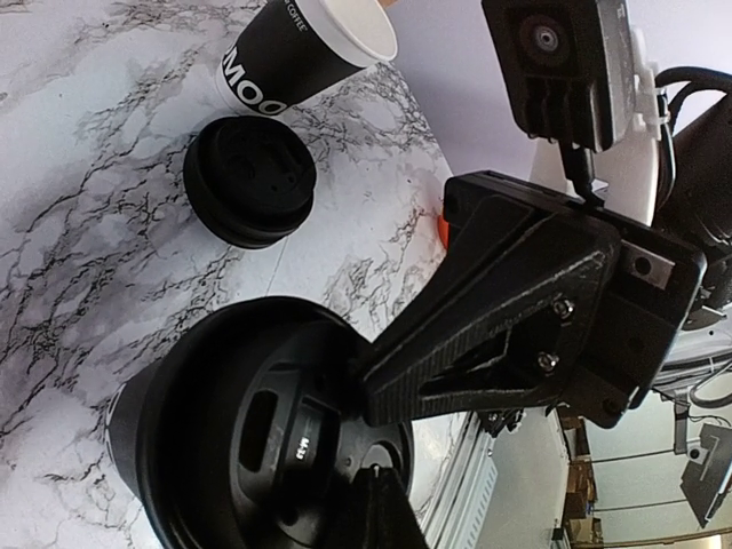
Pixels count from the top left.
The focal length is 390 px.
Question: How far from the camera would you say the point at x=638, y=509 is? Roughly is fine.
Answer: 271 cm

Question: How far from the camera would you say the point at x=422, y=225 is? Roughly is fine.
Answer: 44 cm

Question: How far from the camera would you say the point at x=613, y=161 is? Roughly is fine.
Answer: 11 cm

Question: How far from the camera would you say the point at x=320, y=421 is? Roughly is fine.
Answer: 9 cm

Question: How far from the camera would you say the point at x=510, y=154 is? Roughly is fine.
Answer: 58 cm

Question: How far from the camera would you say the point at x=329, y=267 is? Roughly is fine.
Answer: 29 cm

